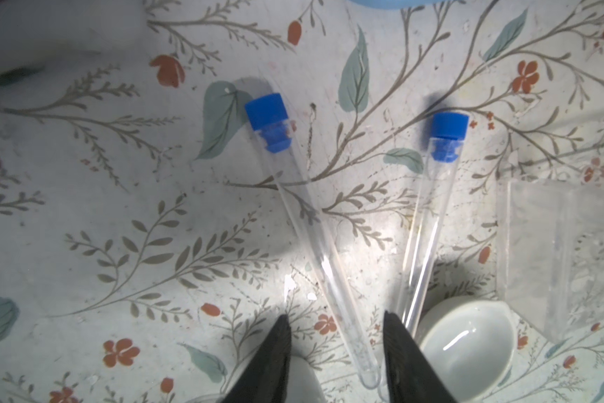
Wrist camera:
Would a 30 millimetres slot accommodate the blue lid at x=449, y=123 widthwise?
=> Yes.
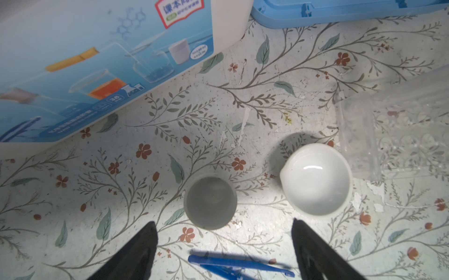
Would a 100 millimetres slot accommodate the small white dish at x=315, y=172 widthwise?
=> Yes.
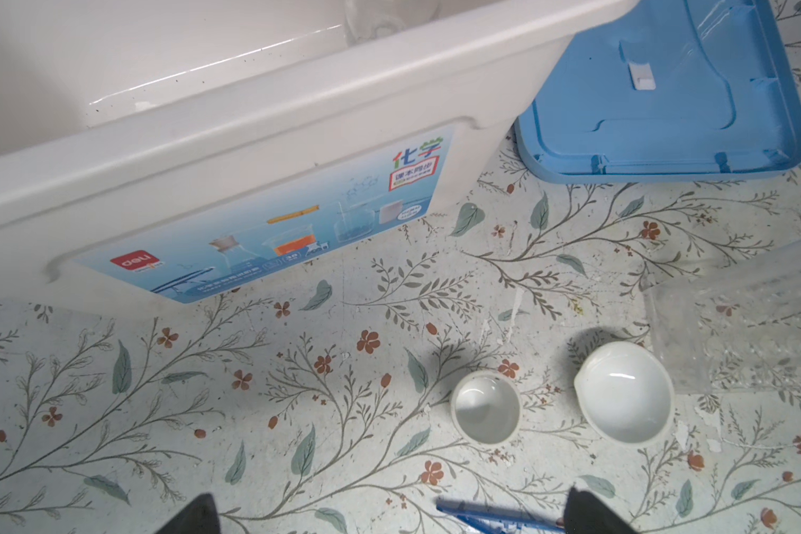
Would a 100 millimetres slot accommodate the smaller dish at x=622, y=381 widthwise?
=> Yes.
